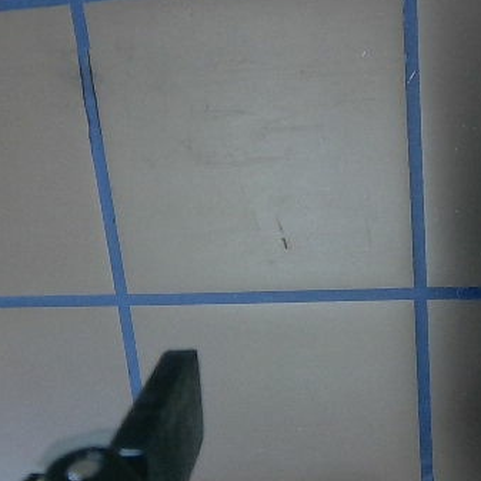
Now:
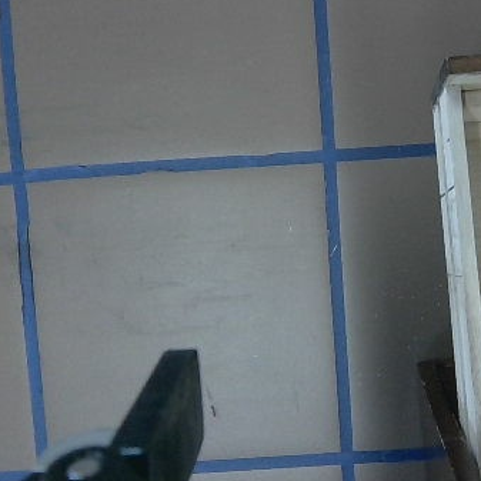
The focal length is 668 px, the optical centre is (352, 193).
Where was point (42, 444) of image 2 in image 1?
[118, 271]
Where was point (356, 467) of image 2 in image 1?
[429, 303]
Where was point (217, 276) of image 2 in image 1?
[286, 104]
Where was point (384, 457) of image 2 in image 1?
[459, 294]
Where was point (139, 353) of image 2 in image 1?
[208, 183]
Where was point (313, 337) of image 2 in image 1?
[387, 170]
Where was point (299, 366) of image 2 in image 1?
[372, 200]
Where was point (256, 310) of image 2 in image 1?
[327, 141]
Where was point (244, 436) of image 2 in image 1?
[316, 268]
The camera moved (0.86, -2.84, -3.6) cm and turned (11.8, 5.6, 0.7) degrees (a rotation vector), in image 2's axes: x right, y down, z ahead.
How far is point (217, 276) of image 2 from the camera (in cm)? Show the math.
Match in image 1: (286, 104)
Lens distortion: small
With the camera's turn undone = (286, 104) rotated by (-11.8, -5.6, -0.7) degrees = (219, 243)
Disparity in y = 243 − 276 = -33 px
Pixels from centre = 243 − 193 = 50 px
Depth = (focal length × move down − pixels from centre × move ahead) / disparity = (668 × (-2.84) − 50 × (-3.6)) / (-33) = (-1897.12 − (-180)) / (-33) = -1717.12 / (-33) = 52.0 cm
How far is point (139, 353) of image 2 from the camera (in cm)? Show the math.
Match in image 1: (208, 183)
Lens distortion: small
With the camera's turn undone = (208, 183) rotated by (-11.8, -5.6, -0.7) degrees = (135, 326)
Disparity in y = 326 − 353 = -27 px
Pixels from centre = 326 − 193 = 133 px
Depth = (focal length × move down − pixels from centre × move ahead) / disparity = (668 × (-2.84) − 133 × (-3.6)) / (-27) = (-1897.12 − (-478.8)) / (-27) = -1418.32 / (-27) = 52.5 cm
